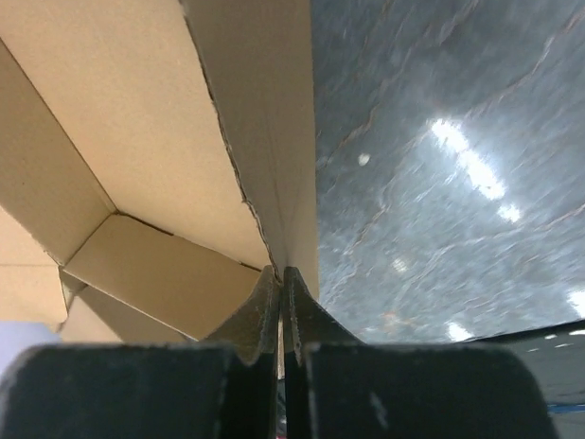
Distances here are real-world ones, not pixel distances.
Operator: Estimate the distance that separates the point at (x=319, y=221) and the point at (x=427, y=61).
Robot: ~5.1 in
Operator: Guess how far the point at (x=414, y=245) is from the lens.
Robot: ~9.6 in
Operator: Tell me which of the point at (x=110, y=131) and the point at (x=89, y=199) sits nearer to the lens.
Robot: the point at (x=110, y=131)
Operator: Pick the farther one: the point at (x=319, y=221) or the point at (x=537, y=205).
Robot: the point at (x=319, y=221)
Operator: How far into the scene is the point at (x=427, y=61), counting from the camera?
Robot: ~7.2 in
